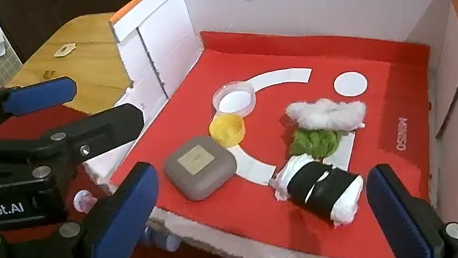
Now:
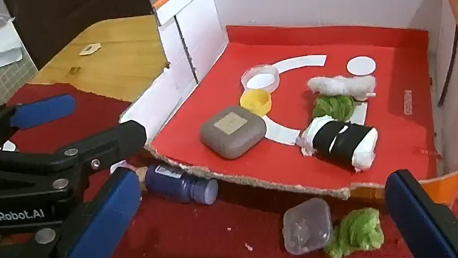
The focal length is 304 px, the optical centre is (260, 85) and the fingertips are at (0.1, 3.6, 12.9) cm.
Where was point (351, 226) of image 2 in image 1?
out of view
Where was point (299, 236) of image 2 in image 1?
out of view
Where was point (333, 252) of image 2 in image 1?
out of view
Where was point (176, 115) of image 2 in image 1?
[142, 139]
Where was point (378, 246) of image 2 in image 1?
out of view
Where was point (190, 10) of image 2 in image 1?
[156, 19]
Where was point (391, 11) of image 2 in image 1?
[389, 21]
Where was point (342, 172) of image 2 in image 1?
[320, 223]
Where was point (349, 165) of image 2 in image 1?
[327, 218]
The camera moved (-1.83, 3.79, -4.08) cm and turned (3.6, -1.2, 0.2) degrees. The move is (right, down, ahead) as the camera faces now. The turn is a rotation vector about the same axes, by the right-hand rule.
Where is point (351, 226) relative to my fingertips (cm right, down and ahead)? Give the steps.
Same point in image 1: out of view, so can't triangulate
Depth ~ 16.5 cm
Right of the camera ~ 5.6 cm
Down from the camera ~ 8.6 cm
Offset = (right, down, depth) - fingertips = (5.6, 8.6, 16.5) - (0.1, 3.6, 12.9) = (5.5, 5.0, 3.6) cm
Would the fingertips close on that exact spot? no
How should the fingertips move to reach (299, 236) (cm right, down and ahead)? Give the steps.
Same point in image 1: out of view, so can't triangulate
Depth ~ 17.9 cm
Right of the camera ~ 2.5 cm
Down from the camera ~ 9.8 cm
Offset = (right, down, depth) - fingertips = (2.5, 9.8, 17.9) - (0.1, 3.6, 12.9) = (2.4, 6.2, 5.0) cm
Would the fingertips close on that exact spot? no
